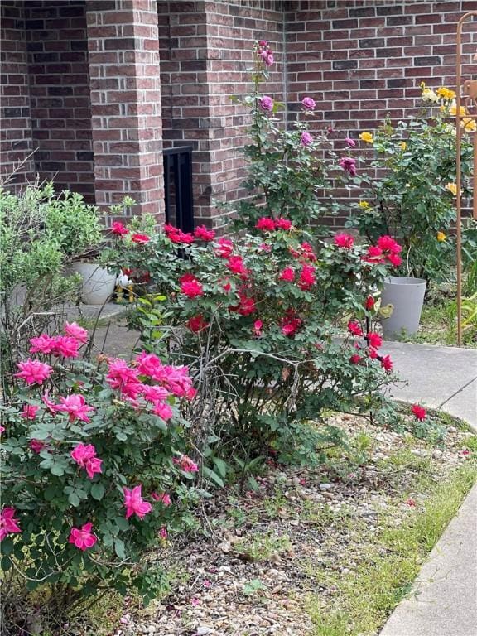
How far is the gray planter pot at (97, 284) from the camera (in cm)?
637.1
